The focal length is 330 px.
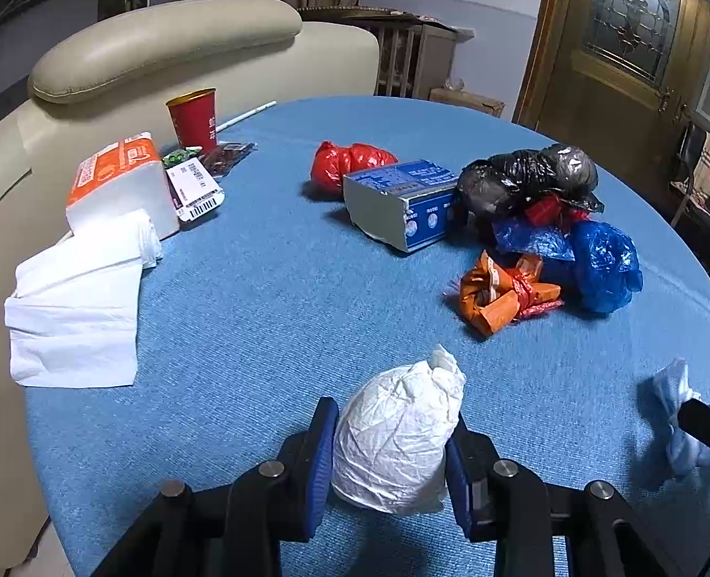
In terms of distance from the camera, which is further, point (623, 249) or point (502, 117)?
point (502, 117)

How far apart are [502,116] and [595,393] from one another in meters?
2.576

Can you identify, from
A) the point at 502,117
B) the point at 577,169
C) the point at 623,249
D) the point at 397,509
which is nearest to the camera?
the point at 397,509

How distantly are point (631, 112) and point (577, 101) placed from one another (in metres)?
0.431

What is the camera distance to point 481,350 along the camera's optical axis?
0.180 m

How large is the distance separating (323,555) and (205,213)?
256 millimetres

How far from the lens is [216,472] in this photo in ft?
0.412

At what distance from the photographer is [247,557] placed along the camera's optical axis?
0.147 ft

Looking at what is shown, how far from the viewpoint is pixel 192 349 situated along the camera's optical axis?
174mm

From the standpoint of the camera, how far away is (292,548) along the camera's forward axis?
0.341 feet

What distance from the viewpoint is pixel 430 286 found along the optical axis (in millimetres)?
216

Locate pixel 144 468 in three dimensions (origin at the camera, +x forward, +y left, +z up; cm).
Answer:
(12.2, 10.8, -8.5)

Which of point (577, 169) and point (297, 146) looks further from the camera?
point (297, 146)

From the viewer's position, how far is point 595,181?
0.661 feet

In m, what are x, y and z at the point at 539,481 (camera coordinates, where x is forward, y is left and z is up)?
(0.062, -0.045, -0.047)

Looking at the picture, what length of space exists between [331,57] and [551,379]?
0.795m

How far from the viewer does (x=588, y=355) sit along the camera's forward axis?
178 millimetres

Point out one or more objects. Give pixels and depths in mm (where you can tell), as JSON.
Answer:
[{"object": "red cup", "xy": [194, 118], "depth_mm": 343}, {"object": "crumpled white paper ball", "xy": [398, 440], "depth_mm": 87}, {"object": "blue round table", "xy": [288, 298], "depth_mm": 204}, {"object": "tissue pack", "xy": [116, 185], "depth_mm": 191}, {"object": "blue box", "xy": [403, 204], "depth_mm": 214}, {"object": "cream chair", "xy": [169, 45]}]
